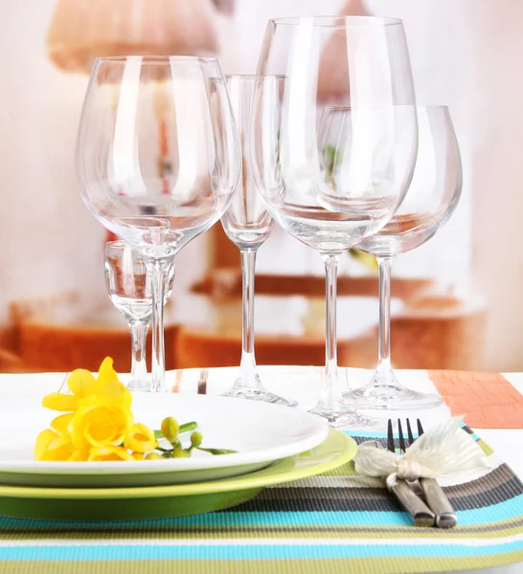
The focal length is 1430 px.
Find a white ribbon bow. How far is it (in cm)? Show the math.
Location: (425, 456)
Endpoints: (355, 466), (481, 449)
Apparent size = √((481 − 355)² + (466 − 449)²) = 127 px
Physical size ≈ 6.6 cm
Distance = focal length × physical size ÷ apparent size = 1430 × 6.6 ÷ 127 = 74.3 cm
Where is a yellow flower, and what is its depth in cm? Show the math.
Location: (91, 419)
Endpoints: (36, 458), (129, 392)
Apparent size = √((129 − 36)² + (458 − 392)²) = 114 px
Physical size ≈ 5.7 cm
Distance = focal length × physical size ÷ apparent size = 1430 × 5.7 ÷ 114 = 71.5 cm
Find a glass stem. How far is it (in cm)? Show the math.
Location: (330, 340)
Endpoints: (330, 253), (330, 410)
Apparent size = 410 − 253 = 157 px
Physical size ≈ 10.3 cm
Distance = focal length × physical size ÷ apparent size = 1430 × 10.3 ÷ 157 = 93.8 cm
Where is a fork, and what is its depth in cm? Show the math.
Location: (427, 483)
Endpoints: (397, 419), (450, 527)
Apparent size = √((450 − 397)² + (527 − 419)²) = 120 px
Physical size ≈ 5.8 cm
Distance = focal length × physical size ÷ apparent size = 1430 × 5.8 ÷ 120 = 69.1 cm
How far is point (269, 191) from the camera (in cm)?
89.2
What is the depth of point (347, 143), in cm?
86.3
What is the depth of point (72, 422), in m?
0.709
